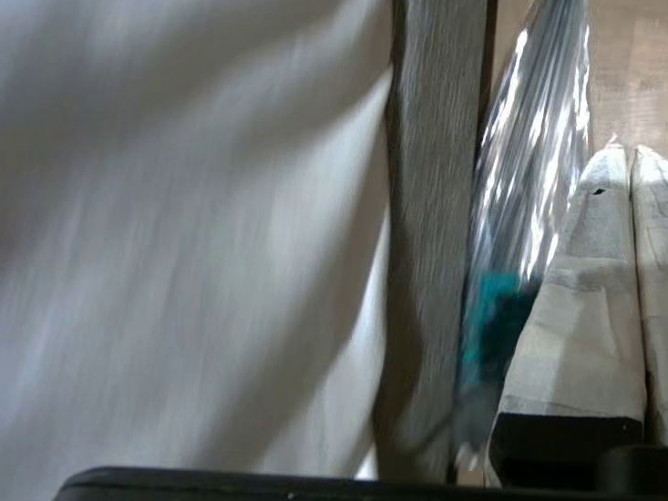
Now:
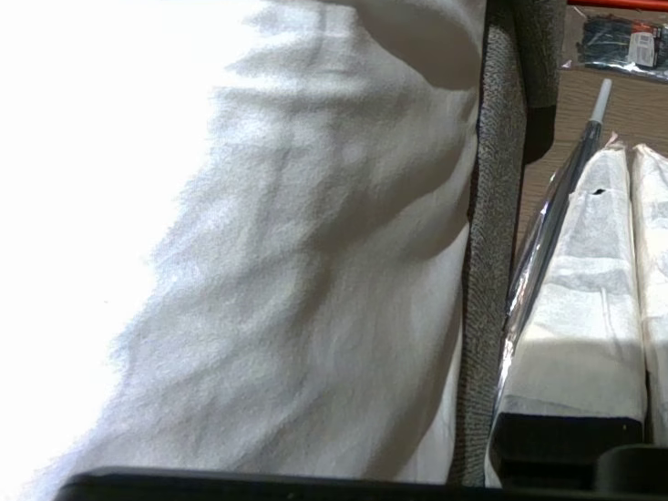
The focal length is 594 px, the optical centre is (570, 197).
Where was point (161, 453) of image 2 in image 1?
out of view
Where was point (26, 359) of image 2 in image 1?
out of view
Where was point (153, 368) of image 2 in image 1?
out of view
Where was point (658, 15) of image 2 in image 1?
out of view
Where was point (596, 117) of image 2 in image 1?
out of view
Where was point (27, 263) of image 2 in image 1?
out of view
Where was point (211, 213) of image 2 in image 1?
out of view
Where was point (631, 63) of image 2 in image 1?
out of view
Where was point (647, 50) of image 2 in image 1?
out of view
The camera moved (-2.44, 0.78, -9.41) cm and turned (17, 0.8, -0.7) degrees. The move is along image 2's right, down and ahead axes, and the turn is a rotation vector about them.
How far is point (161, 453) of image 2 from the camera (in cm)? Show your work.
Same point in image 1: out of view, so can't triangulate
Estimated depth ≈ 13.3 cm
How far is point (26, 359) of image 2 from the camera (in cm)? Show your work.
Same point in image 1: out of view, so can't triangulate
Estimated depth ≈ 12.2 cm
